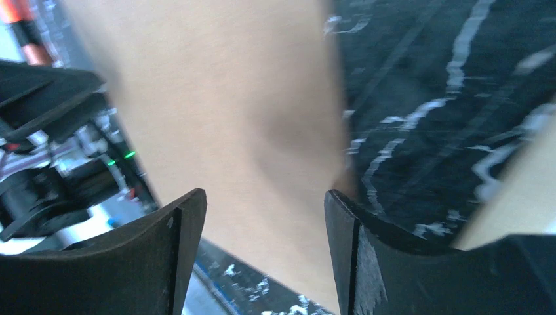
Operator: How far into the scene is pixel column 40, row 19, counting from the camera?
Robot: About 370 mm.
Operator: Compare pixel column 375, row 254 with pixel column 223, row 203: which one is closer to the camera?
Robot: Pixel column 375, row 254.
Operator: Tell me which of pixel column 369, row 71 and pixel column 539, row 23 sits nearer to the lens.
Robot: Pixel column 539, row 23.
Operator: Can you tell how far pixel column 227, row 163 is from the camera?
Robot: About 216 mm.
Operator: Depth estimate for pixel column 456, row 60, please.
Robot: About 90 mm.
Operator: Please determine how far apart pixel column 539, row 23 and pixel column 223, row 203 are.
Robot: About 228 mm.
